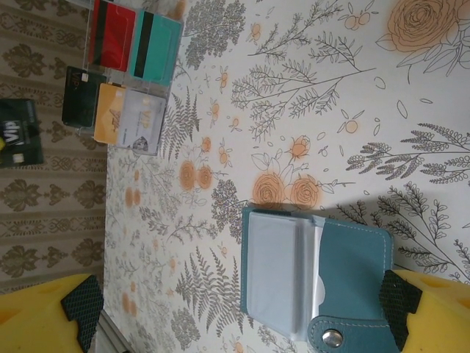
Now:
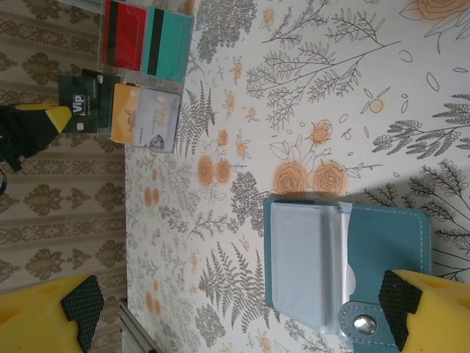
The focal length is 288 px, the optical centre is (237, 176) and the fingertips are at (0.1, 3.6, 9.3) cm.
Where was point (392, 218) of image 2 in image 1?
[360, 234]
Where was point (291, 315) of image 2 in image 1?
[263, 322]
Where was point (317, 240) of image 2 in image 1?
[291, 250]
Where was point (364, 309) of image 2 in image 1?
[332, 323]
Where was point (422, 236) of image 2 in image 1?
[385, 254]
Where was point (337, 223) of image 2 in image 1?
[310, 236]
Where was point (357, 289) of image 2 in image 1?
[326, 299]
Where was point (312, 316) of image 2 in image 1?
[283, 323]
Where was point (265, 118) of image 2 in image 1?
[248, 128]
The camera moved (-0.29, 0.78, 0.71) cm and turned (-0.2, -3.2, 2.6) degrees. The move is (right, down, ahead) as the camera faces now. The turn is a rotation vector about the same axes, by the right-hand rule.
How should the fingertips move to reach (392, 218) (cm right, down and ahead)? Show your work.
In image 1: (360, 234)
Lens distortion: small, but the parallax is too slight for a reliable depth
Estimated depth ~ 16.7 cm
Right of the camera = (x - centre x) * depth / focal length = (392 - 237) * 16.7 / 288 = 9.0 cm
Down from the camera = (y - centre y) * depth / focal length = (218 - 176) * 16.7 / 288 = 2.4 cm
Offset = (right, down, depth) - fingertips = (9.0, 2.4, 16.7) - (0.1, 3.6, 9.3) = (8.9, -1.2, 7.4) cm
Between the fingers? no
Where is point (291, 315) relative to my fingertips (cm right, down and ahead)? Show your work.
In image 1: (263, 322)
Lens distortion: small
With the camera's turn undone = (263, 322) rotated by (0.2, 3.2, -2.6) degrees = (286, 320)
Parallax in x = 286 - 291 = -5 px, too small to triangulate
Estimated depth ~ 23.7 cm
Right of the camera ~ 4.5 cm
Down from the camera ~ 11.6 cm
Offset = (right, down, depth) - fingertips = (4.5, 11.6, 23.7) - (0.1, 3.6, 9.3) = (4.4, 8.0, 14.4) cm
Between the fingers? no
